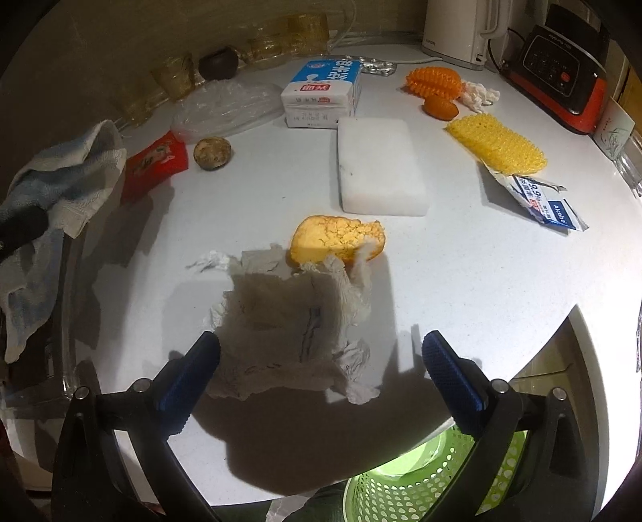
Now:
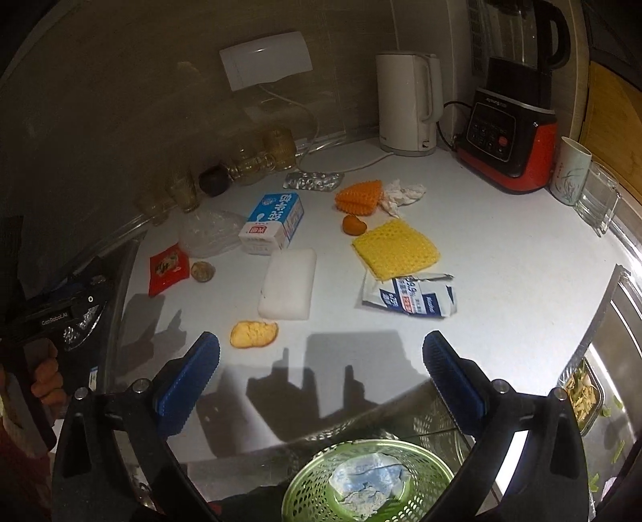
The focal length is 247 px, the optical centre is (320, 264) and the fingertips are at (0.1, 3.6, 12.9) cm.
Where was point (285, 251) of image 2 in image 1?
[363, 119]
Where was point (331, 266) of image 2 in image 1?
[428, 149]
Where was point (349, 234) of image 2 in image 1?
[435, 118]
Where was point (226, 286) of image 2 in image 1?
[259, 170]
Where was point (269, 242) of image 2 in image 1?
[334, 104]
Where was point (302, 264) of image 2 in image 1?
[400, 135]
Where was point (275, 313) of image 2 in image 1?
[380, 200]
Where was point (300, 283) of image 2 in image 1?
[406, 159]
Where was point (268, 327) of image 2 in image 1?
[364, 228]
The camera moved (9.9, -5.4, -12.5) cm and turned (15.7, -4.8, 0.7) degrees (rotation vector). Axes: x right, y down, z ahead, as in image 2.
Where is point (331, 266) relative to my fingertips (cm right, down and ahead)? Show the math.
Match in image 1: (428, 149)
Lens distortion: too large to triangulate
Depth by eye: about 32.6 cm
Right of the camera: about 1.5 cm
Down from the camera: about 0.1 cm
From the fingertips = (right, down, depth) - fingertips = (1.5, 0.1, 32.6) - (0.1, 3.6, 12.9) = (1.4, -3.5, 19.7) cm
Between the fingers? no
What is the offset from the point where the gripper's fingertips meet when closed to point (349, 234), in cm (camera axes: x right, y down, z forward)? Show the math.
Match in image 1: (435, 118)
Lens distortion: too large to triangulate
Depth by eye: about 36.1 cm
Right of the camera = (x - centre x) * depth / focal length = (349 - 320) * 36.1 / 247 = 4.2 cm
Down from the camera = (y - centre y) * depth / focal length = (234 - 264) * 36.1 / 247 = -4.4 cm
From the fingertips = (right, down, depth) - fingertips = (4.2, -4.4, 36.1) - (0.1, 3.6, 12.9) = (4.1, -8.0, 23.2) cm
Between the fingers? no
